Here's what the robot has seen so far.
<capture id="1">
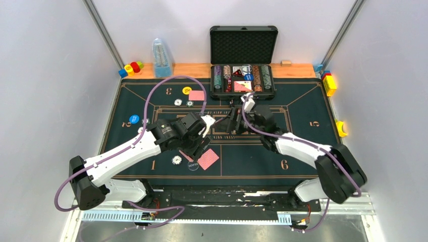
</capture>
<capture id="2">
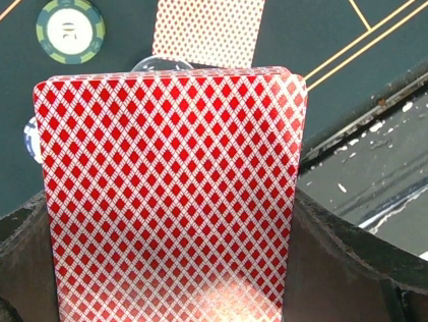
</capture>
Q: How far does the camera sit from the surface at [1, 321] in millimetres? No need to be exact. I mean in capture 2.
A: 73 mm
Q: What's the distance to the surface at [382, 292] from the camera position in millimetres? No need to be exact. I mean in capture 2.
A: 72 mm
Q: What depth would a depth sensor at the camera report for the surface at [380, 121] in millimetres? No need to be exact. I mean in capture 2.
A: 308 mm
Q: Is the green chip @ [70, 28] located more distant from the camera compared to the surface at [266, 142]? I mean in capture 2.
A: yes
